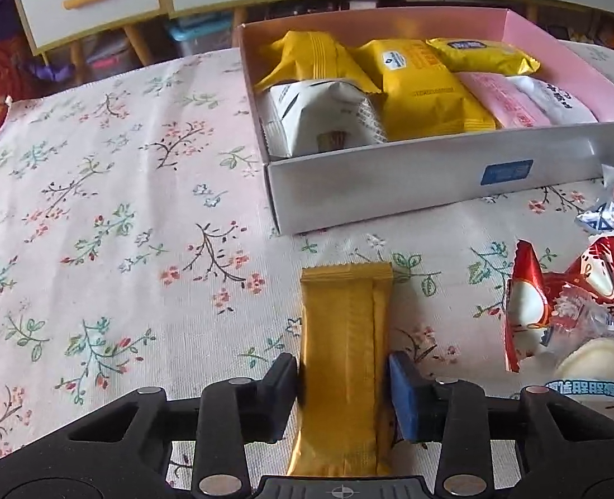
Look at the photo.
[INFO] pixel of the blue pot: blue pot not visible
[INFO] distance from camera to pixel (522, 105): 22 centimeters
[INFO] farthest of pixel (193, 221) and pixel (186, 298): pixel (193, 221)
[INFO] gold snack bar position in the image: (344, 352)
